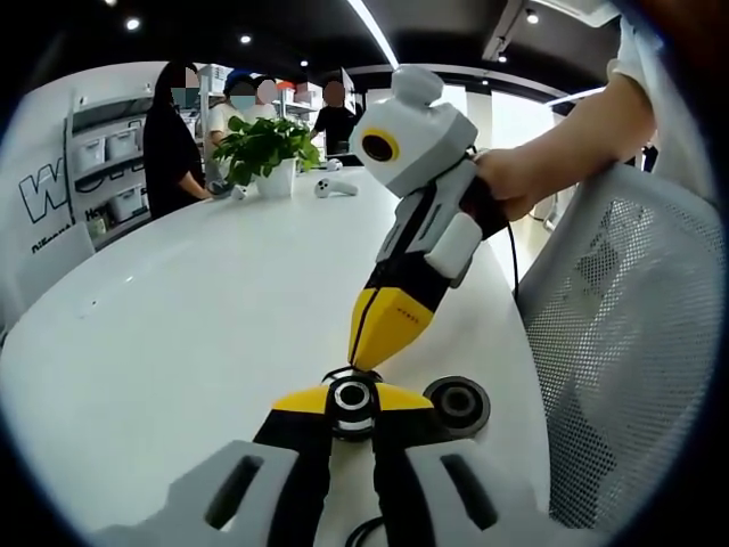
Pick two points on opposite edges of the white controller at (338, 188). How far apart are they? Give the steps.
True size ~ 12.5 cm
Endpoints: (314, 188), (357, 188)
Size in pixels = 357 - 314 = 43 px
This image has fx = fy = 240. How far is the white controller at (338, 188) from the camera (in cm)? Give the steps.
Depth = focal length * true size / size in pixels = 240 * 12.5 / 43 = 69.8 cm
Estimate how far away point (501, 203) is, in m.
0.16
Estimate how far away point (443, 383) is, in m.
0.13
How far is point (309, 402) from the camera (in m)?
0.09
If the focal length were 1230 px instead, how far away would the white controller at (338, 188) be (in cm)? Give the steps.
Depth = focal length * true size / size in pixels = 1230 * 12.5 / 43 = 357.6 cm
